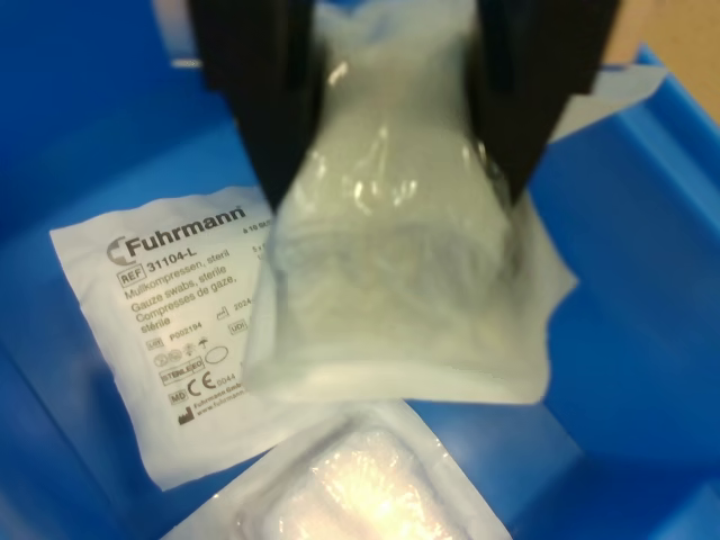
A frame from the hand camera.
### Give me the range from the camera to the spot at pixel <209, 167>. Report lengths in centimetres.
25.2 centimetres.

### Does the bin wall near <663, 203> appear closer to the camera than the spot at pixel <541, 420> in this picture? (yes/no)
Yes.

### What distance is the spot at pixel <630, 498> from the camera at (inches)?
7.7 inches.

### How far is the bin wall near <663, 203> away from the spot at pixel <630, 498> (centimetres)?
9.5 centimetres.

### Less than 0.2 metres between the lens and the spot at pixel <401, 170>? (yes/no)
Yes.

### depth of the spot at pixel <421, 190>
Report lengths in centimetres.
9.9 centimetres.

